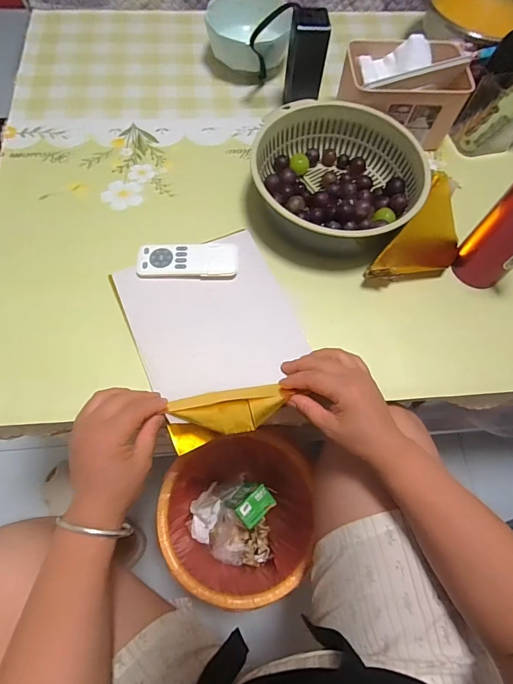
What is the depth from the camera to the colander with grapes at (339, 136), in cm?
53.8
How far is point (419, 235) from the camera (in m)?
0.504
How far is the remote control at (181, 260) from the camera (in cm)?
50.5
